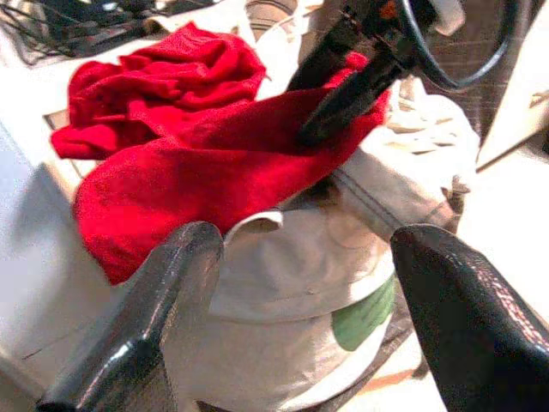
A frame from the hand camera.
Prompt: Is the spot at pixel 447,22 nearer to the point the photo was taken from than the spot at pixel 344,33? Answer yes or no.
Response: Yes.

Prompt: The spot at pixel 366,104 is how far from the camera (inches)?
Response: 9.1

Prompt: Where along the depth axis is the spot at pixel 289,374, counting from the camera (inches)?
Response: 16.2

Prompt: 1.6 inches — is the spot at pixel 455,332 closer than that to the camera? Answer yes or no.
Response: No.

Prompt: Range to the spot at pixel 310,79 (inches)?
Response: 10.8

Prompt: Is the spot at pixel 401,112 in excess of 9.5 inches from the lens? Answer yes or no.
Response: Yes.

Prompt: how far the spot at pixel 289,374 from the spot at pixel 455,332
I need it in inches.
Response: 15.1

